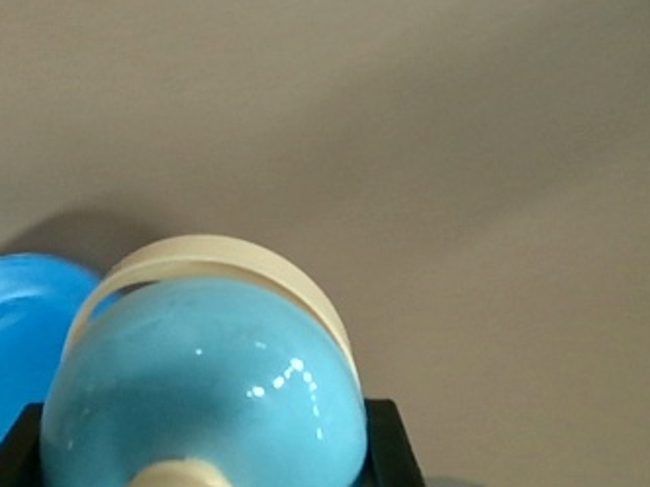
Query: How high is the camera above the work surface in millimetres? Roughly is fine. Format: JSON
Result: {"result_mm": 260}
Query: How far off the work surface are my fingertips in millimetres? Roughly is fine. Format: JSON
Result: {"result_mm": 106}
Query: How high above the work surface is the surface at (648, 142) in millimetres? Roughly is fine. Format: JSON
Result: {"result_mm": 0}
